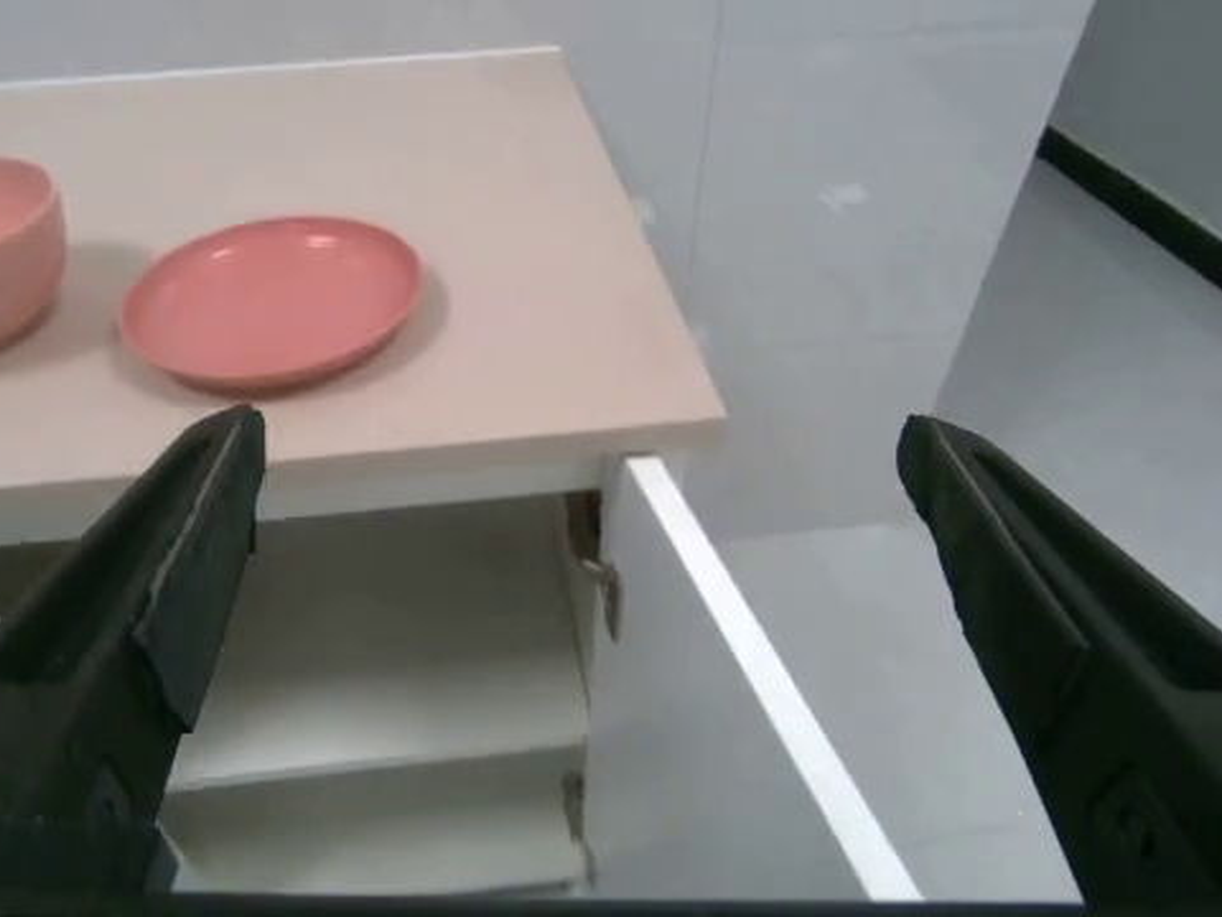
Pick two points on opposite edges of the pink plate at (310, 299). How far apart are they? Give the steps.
True size ≈ 16.1 cm
Endpoints: (122, 320), (419, 287)
Size in pixels = √((419 − 122)² + (320 − 287)²) = 299 px
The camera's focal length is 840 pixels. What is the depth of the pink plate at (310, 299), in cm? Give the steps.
Depth = focal length × true size ÷ size in pixels = 840 × 16.1 ÷ 299 = 45.2 cm
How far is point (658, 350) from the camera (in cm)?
45.8
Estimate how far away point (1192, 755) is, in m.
0.068
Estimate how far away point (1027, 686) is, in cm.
9.0
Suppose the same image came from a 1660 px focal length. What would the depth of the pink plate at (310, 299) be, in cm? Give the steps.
Depth = focal length × true size ÷ size in pixels = 1660 × 16.1 ÷ 299 = 89.4 cm
